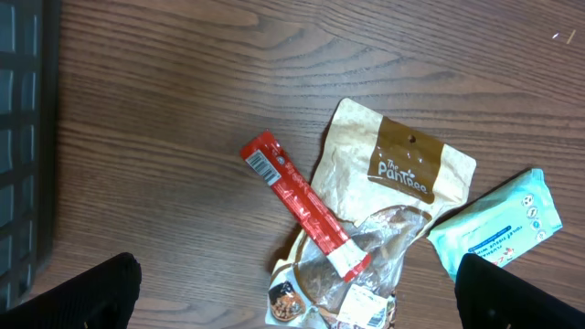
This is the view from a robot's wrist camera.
> The teal pack at (510,219) or the red stick packet at (262,153) — which is the hand nearer to? Use a full sentence.
Among the teal pack at (510,219) and the red stick packet at (262,153), the end effector's fingertips are closer to the red stick packet.
